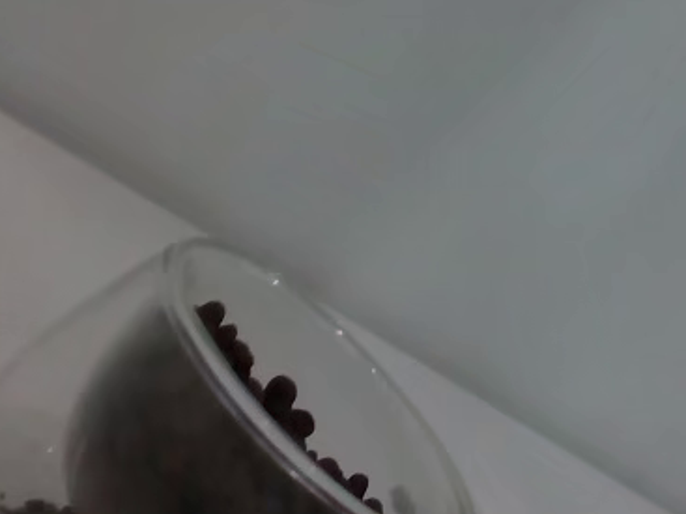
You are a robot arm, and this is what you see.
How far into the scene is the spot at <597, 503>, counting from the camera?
Roughly 72.0 centimeters.

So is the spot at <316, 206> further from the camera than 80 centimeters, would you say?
no

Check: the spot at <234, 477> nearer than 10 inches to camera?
yes

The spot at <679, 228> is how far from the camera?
I'd estimate 69.6 centimeters.

